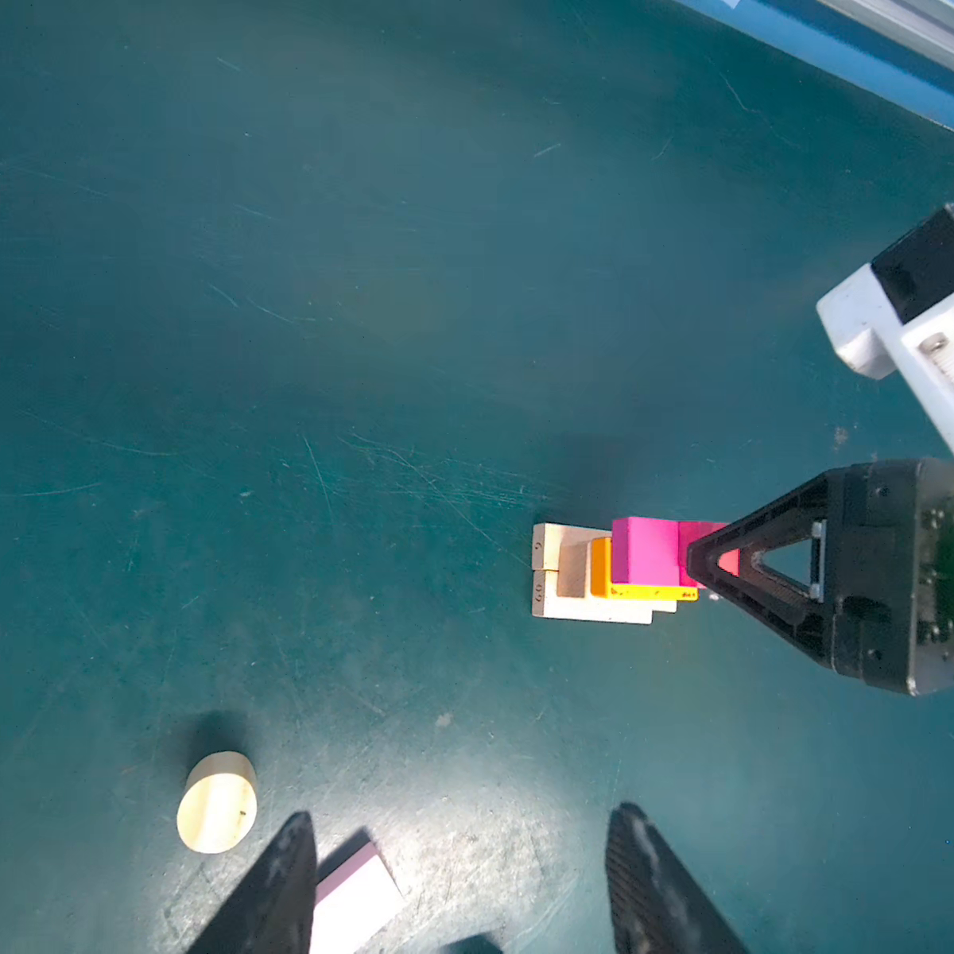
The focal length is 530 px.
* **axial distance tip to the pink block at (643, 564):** 15 cm
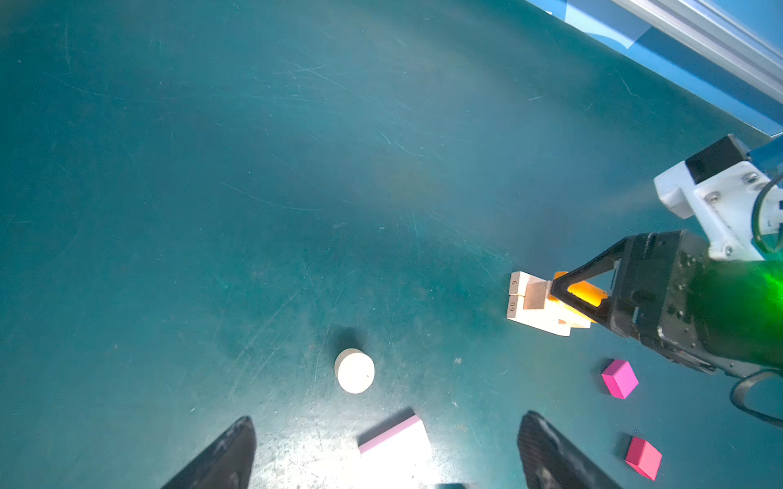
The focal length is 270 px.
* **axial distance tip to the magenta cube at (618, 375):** 17 cm
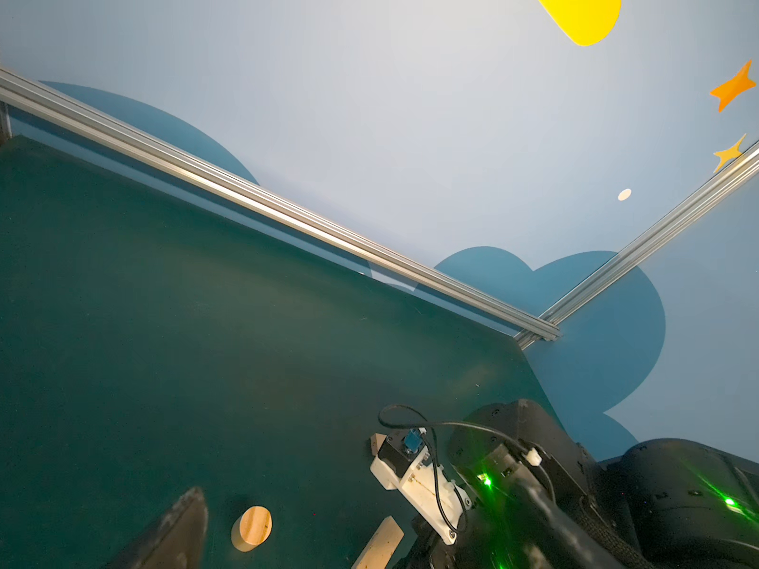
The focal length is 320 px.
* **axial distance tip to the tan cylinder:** 12 cm
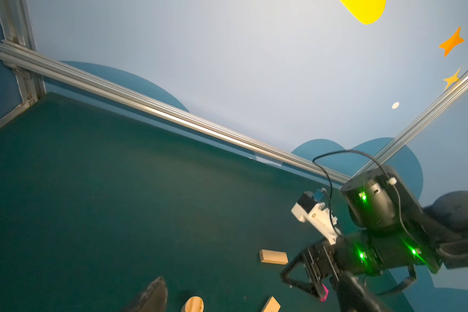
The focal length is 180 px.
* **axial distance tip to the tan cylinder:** 11 cm
